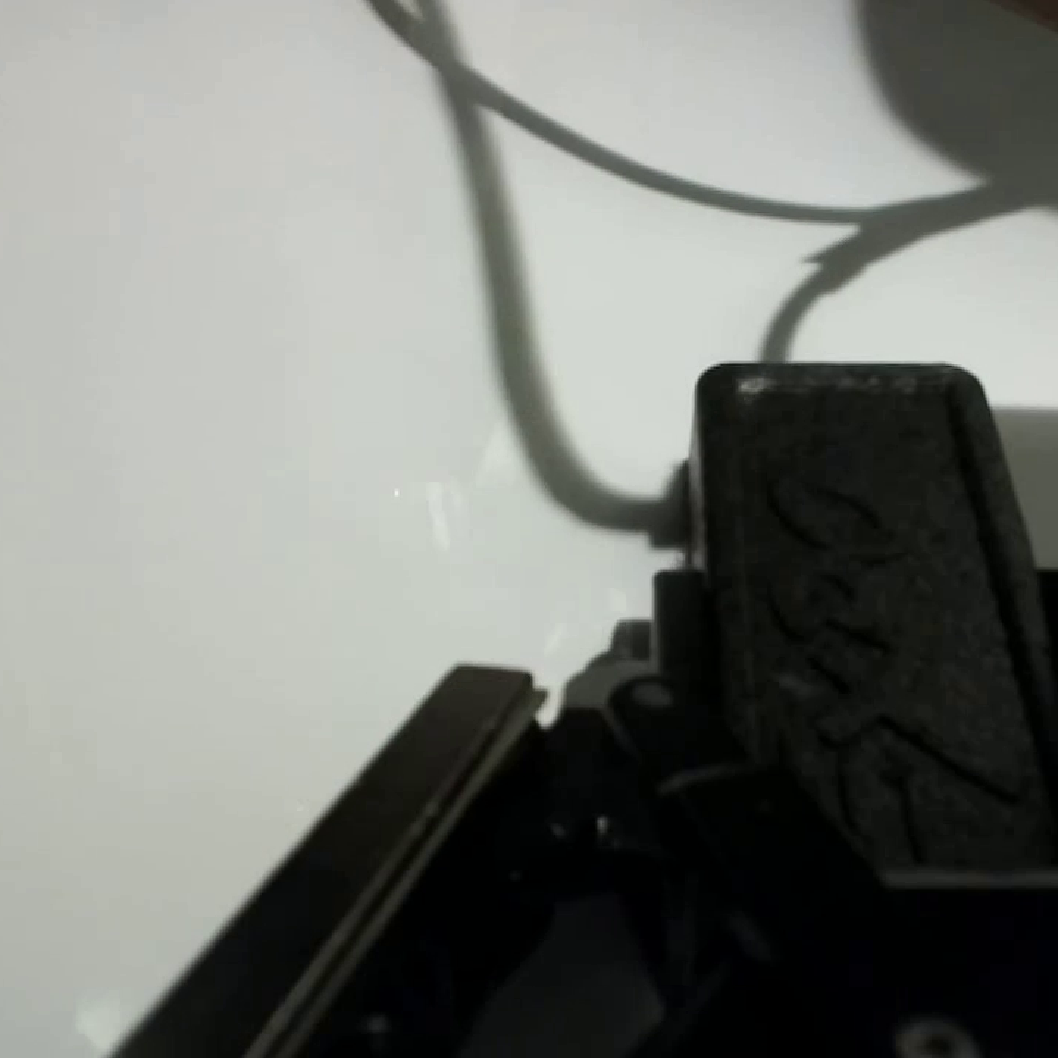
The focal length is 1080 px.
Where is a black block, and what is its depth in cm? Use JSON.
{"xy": [861, 531], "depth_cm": 15.6}
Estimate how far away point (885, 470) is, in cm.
16.3
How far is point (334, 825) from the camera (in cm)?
9.9
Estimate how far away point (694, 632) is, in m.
0.14
